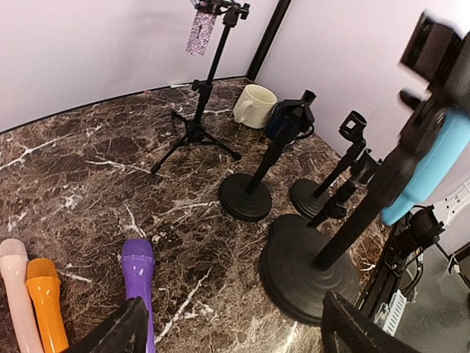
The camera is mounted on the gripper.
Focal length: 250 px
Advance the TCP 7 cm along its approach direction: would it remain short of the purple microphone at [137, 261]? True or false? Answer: true
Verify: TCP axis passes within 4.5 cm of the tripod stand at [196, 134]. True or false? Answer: false
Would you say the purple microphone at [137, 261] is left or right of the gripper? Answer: left
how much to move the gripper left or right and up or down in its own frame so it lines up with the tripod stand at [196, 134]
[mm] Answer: left: 72, down: 39
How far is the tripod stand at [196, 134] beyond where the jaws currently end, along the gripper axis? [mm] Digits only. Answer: 439
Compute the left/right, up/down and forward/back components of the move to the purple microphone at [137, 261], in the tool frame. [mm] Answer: left: 122, down: 135, forward: 167
